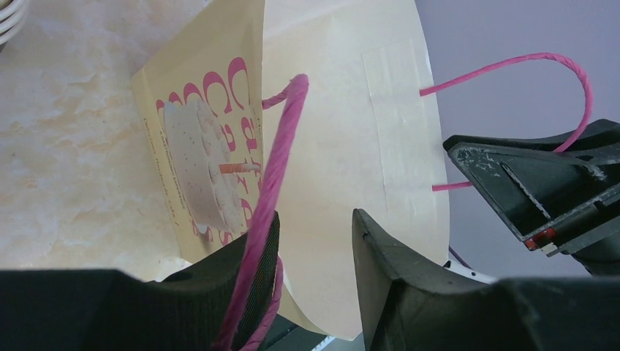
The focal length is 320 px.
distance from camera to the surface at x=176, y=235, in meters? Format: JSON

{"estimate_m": 0.359}

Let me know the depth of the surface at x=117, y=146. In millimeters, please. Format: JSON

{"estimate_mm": 326}

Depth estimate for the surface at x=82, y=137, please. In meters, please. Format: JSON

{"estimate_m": 0.304}

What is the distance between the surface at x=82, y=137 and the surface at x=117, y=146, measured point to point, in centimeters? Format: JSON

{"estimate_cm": 3.1}

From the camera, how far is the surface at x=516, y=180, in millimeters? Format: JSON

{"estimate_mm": 219}

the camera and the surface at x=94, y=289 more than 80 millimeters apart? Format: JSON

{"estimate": false}

